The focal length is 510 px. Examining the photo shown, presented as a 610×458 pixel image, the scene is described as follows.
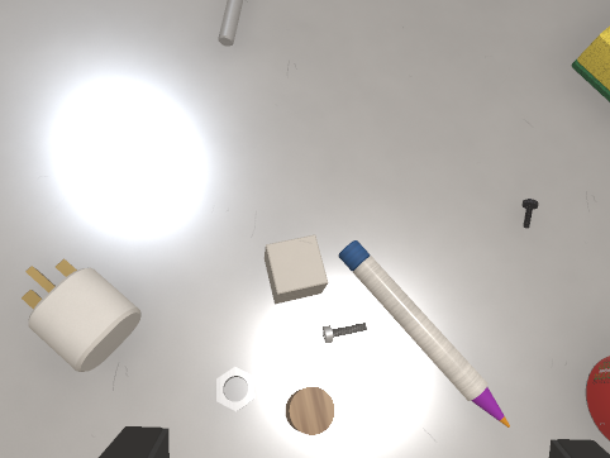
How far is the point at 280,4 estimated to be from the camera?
0.360m

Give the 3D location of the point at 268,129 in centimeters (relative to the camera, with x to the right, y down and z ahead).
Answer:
(-2.3, -6.4, 32.5)

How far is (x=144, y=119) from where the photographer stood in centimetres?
31.7

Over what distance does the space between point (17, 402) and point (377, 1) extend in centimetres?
34.2

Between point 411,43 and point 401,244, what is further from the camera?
point 411,43

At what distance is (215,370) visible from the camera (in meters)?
0.272

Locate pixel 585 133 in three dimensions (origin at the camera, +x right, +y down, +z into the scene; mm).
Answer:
(197, -67, 351)

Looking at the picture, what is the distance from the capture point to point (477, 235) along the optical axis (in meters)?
0.315

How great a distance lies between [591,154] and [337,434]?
25.4 centimetres

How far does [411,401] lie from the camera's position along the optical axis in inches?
10.92

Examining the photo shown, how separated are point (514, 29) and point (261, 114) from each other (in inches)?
8.10

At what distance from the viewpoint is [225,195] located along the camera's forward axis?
0.306 m

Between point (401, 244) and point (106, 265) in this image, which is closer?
point (106, 265)

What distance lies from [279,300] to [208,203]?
0.074 meters

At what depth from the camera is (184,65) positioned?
13.15 inches

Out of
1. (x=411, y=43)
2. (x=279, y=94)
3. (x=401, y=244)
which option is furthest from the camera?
(x=411, y=43)

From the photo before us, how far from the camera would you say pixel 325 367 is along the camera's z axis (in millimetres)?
279
